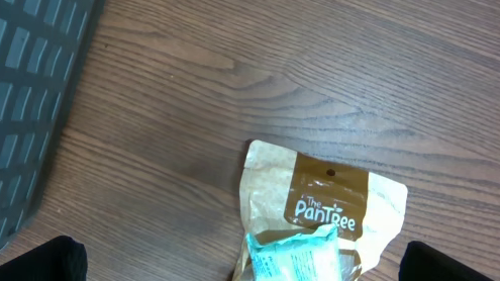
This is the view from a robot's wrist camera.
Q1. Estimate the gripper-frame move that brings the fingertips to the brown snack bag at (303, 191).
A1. 0.057 metres to the right, 0.094 metres down, 0.167 metres forward

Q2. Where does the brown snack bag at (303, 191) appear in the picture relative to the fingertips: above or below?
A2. Above

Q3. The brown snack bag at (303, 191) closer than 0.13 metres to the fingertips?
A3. No

